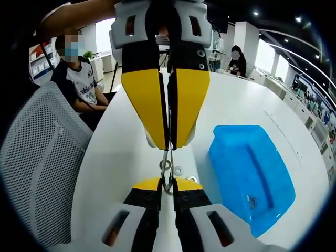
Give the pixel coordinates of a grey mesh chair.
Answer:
(36, 158)

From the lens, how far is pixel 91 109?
591mm

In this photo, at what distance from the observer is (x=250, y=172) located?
0.488 ft

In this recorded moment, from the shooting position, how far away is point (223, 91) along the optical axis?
15.61 inches

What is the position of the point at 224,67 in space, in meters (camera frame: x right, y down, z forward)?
(1.379, -1.548, 2.245)

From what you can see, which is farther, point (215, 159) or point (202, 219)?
point (215, 159)

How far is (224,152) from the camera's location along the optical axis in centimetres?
12.9

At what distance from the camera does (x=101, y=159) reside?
16.0cm

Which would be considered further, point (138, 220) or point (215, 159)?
point (215, 159)

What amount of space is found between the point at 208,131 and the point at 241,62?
7.167 ft

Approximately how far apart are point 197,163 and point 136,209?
13.5 centimetres

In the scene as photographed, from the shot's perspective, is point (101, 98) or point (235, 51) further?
point (235, 51)

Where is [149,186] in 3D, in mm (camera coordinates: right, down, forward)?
(-17, 49, 84)

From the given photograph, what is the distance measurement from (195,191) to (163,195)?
7.2 centimetres

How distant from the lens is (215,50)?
1.32 metres

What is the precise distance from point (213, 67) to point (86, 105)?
2280 millimetres

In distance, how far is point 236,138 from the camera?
177 millimetres

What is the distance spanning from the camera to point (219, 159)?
0.14 metres
